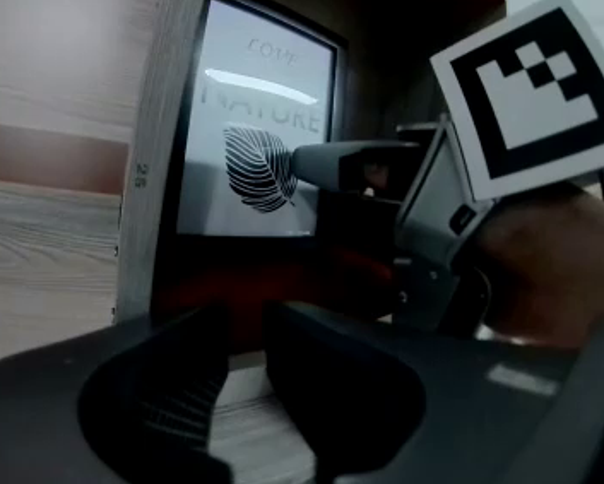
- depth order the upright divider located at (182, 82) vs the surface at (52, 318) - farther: surface at (52, 318)
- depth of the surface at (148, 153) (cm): 6
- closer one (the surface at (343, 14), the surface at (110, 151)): surface at (110, 151)
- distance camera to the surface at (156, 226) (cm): 7
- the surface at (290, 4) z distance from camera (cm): 17
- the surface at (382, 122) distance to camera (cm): 28
